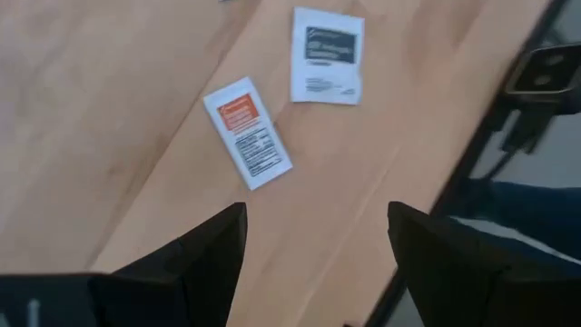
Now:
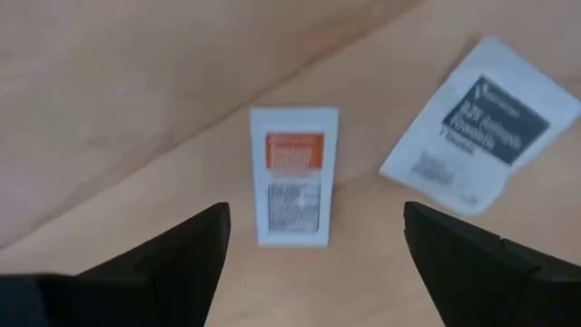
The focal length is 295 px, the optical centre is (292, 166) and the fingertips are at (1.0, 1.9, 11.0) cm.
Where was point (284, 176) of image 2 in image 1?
[241, 131]
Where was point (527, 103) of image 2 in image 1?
[337, 29]
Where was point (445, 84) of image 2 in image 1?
[293, 38]
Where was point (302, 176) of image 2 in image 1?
[252, 125]
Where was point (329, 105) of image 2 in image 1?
[243, 77]
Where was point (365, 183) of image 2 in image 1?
[289, 111]
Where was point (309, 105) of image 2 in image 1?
[232, 81]
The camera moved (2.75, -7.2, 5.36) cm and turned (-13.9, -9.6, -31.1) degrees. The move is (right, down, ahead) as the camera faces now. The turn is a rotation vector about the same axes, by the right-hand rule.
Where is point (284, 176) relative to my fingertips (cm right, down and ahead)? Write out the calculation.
Match in image 1: (241, 131)
Lens distortion: small
Corrected for the turn = (241, 131) rotated by (13.9, 9.6, 31.1) degrees = (334, 49)
Parallax in y = 49 - 176 = -127 px
Pixels from centre = 49 - 166 = -117 px
Depth = (focal length * move down - pixels from centre * move ahead) / parallax = (295 * (-7.2) - (-117) * 5.36) / (-127) = (-2124 - (-627.12)) / (-127) = -1496.88 / (-127) = 11.8 cm
Right of the camera = (x - centre x) * depth / focal length = (284 - 292) * 11.8 / 295 = -0.3 cm
Down from the camera = (y - centre y) * depth / focal length = (176 - 166) * 11.8 / 295 = 0.4 cm
From the fingertips = (right, down, depth) - fingertips = (-0.3, 0.4, 11.8) - (1.0, 1.9, 11.0) = (-1.3, -1.5, 0.8) cm
Would the fingertips close on that exact spot? maybe
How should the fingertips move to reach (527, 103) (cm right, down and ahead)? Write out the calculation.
Match in image 1: (337, 29)
Lens distortion: small
Corrected for the turn = (337, 29) rotated by (13.9, 9.6, 31.1) degrees = (500, -10)
Parallax in y = -10 - 103 = -113 px
Pixels from centre = -10 - 166 = -176 px
Depth = (focal length * move down - pixels from centre * move ahead) / parallax = (295 * (-7.2) - (-176) * 5.36) / (-113) = (-2124 - (-943.36)) / (-113) = -1180.64 / (-113) = 10.4 cm
Right of the camera = (x - centre x) * depth / focal length = (527 - 292) * 10.4 / 295 = 8.3 cm
Down from the camera = (y - centre y) * depth / focal length = (103 - 166) * 10.4 / 295 = -2.2 cm
From the fingertips = (right, down, depth) - fingertips = (8.3, -2.2, 10.4) - (1.0, 1.9, 11.0) = (7.3, -4.1, -0.6) cm
Would the fingertips close on that exact spot? no
